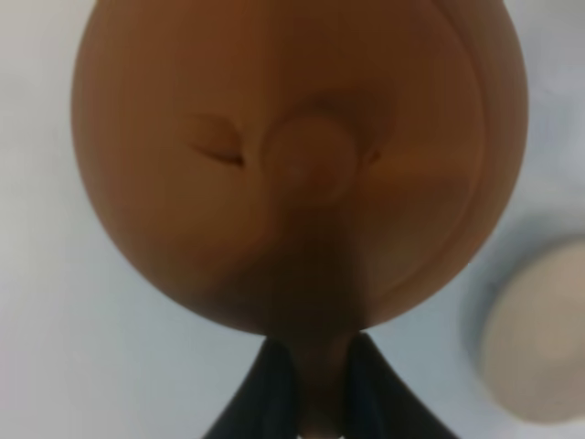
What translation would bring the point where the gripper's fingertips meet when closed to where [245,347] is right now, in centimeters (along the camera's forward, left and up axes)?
(16.4, 2.8, -3.4)

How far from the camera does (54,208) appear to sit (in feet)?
0.829

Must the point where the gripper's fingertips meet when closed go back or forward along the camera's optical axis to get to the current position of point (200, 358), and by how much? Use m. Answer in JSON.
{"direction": "forward", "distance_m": 0.161}

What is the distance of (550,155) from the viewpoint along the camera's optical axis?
0.940 ft

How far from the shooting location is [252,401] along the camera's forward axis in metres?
0.090

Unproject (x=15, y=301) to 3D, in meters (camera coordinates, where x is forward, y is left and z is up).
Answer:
(0.257, 0.127, -0.036)

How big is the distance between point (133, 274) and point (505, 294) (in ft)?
0.627

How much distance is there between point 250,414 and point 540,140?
24.9 centimetres

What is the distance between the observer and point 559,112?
0.927 ft

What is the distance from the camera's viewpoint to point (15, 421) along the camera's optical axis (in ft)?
0.881

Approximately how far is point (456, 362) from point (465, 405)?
2.7 cm

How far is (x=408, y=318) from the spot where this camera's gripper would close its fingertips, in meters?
0.175

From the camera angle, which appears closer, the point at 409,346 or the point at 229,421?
the point at 229,421

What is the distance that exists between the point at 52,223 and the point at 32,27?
8.5 centimetres

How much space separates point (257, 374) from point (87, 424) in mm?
215

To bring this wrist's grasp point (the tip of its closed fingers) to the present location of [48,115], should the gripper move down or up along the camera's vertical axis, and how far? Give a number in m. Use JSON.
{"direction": "up", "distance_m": 0.077}

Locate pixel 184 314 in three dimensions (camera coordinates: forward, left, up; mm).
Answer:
(275, 53, -45)

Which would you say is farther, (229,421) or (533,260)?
(533,260)

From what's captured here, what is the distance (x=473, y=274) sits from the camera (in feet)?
0.939

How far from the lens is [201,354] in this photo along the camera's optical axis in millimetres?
280

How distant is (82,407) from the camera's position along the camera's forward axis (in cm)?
27.5

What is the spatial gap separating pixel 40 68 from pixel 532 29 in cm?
22.8

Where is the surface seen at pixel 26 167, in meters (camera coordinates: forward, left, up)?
(0.247, 0.117, 0.024)

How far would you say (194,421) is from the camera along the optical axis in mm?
288
